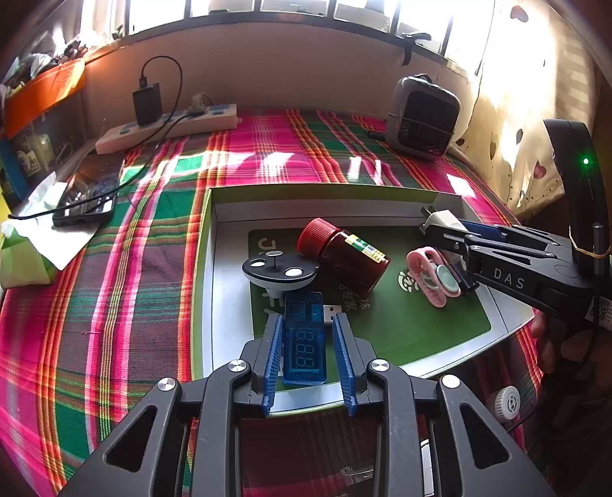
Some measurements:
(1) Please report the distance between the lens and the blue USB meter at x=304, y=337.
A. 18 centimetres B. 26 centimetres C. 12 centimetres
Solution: C. 12 centimetres
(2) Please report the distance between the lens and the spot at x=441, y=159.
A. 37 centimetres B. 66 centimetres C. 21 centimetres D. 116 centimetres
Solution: A. 37 centimetres
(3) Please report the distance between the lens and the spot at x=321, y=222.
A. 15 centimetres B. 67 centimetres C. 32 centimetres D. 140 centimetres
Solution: A. 15 centimetres
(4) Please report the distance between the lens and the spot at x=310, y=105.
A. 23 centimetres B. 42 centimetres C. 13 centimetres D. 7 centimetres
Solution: B. 42 centimetres
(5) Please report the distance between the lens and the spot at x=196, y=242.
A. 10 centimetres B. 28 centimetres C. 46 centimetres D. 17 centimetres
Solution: D. 17 centimetres
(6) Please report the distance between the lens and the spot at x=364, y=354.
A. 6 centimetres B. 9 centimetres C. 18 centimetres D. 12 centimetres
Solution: B. 9 centimetres
